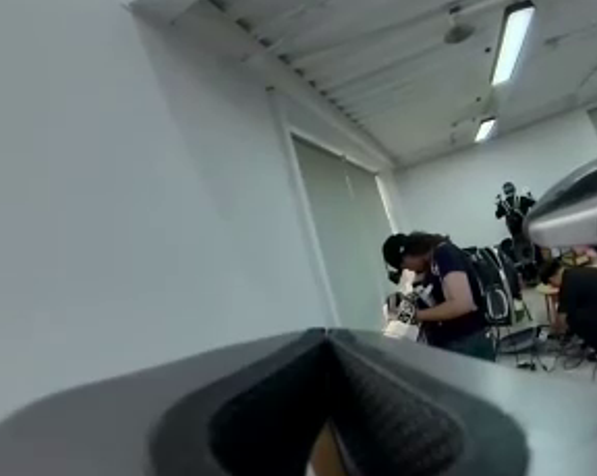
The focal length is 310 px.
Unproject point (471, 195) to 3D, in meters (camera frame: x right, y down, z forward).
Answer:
(2.483, -0.547, 4.065)

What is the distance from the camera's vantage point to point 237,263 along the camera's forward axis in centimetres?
131.5

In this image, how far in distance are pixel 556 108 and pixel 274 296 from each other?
4910mm

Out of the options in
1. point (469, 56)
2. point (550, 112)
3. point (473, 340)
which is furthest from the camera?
point (550, 112)

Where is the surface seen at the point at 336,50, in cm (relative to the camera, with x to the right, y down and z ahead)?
(25.9, -132.6, 194.1)

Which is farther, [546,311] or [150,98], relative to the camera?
[546,311]

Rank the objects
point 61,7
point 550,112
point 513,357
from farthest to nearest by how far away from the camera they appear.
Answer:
point 550,112 → point 513,357 → point 61,7

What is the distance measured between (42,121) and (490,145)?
4932 millimetres

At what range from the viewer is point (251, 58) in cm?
156.3

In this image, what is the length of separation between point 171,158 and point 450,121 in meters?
4.046

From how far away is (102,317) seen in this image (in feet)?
2.538

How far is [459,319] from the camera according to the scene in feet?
4.504

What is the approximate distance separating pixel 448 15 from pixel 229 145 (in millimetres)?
1792

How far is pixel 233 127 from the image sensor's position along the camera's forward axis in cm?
149.9

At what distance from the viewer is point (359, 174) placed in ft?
12.924

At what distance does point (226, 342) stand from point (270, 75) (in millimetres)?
1585

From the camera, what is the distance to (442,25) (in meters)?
1.803

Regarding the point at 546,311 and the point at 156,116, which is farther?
the point at 546,311

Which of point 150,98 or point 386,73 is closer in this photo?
point 150,98

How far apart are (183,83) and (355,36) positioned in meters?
1.285

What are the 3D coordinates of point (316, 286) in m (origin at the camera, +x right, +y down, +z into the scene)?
(0.103, 0.292, 1.882)

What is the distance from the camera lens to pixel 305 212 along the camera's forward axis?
1932 mm

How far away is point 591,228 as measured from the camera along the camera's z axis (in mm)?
162
